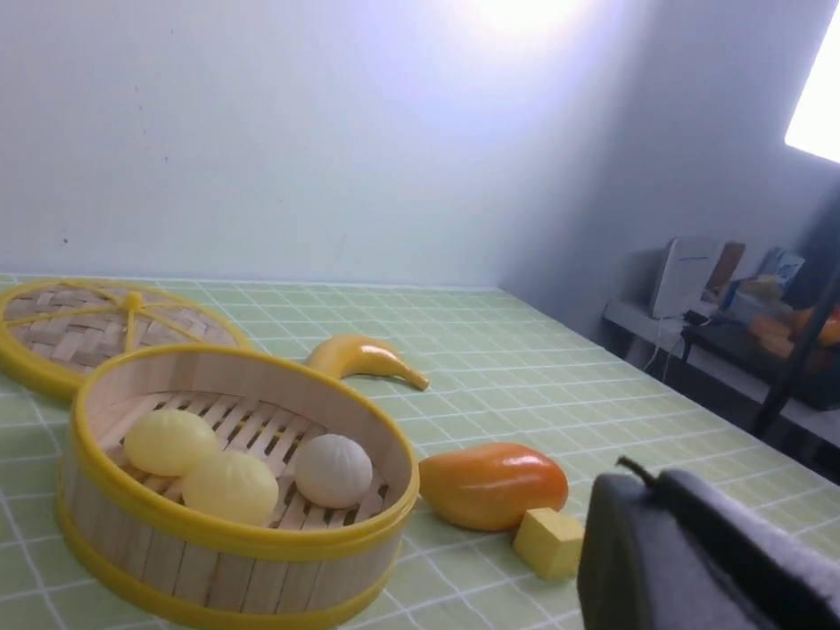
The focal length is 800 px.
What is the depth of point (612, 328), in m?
1.351
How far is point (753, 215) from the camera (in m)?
1.433
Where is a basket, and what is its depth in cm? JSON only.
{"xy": [232, 578], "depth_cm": 41.7}
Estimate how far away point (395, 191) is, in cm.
98.0
